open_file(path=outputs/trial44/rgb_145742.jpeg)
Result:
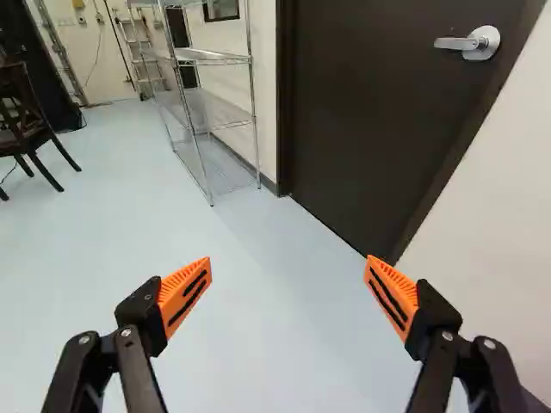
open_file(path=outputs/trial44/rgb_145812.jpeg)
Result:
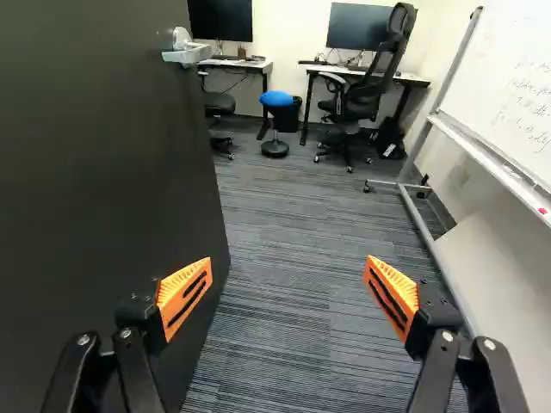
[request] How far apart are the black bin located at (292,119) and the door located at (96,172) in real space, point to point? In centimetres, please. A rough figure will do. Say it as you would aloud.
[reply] Two hundred seventy-two centimetres
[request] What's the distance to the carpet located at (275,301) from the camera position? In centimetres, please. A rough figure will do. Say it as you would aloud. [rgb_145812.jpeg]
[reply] One hundred six centimetres
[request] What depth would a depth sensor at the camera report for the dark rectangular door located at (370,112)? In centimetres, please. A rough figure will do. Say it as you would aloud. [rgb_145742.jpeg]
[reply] Eighty-two centimetres
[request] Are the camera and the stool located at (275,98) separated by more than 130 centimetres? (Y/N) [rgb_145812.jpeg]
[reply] Y
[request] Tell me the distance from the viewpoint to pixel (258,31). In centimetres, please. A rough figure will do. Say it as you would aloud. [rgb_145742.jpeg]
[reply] One hundred centimetres
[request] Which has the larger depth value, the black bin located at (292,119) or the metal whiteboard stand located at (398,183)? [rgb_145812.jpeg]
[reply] The black bin
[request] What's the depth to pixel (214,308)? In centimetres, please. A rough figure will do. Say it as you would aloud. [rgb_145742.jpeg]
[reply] Ninety-four centimetres
